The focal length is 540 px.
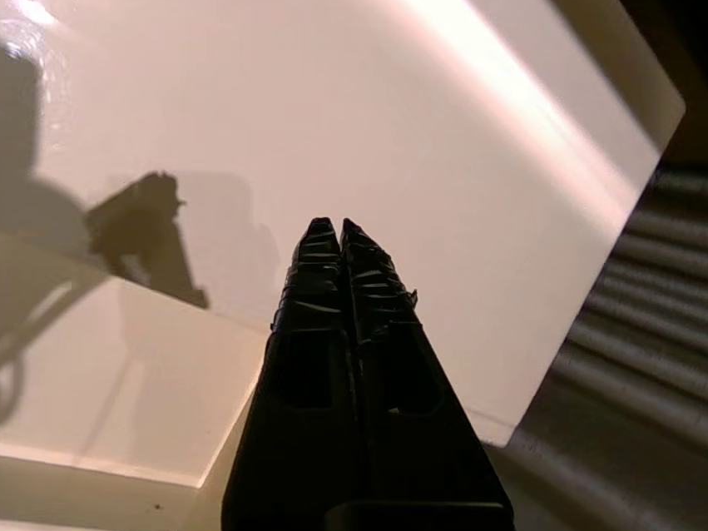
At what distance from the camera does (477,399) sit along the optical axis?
0.40m

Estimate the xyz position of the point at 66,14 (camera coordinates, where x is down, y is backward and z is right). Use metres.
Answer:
(-0.091, -0.182, -0.104)

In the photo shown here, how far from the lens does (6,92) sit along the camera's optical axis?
17.7 centimetres

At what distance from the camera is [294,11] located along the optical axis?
0.777 ft

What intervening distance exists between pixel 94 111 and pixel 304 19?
0.10 meters

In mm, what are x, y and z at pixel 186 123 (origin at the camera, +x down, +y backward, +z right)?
(-60, -220, -71)

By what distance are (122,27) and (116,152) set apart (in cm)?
4.8

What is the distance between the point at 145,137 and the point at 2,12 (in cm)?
6.4

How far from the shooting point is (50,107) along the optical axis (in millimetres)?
186

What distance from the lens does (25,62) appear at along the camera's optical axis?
17.8 cm

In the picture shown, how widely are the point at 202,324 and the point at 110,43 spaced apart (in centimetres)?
22.7

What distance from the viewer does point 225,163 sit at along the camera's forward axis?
23.5 centimetres

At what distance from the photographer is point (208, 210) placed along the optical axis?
0.23 metres

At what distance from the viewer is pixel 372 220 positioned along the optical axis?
0.963ft

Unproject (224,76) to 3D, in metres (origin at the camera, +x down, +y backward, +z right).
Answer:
(-0.081, -0.225, -0.056)

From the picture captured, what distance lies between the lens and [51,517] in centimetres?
32.5
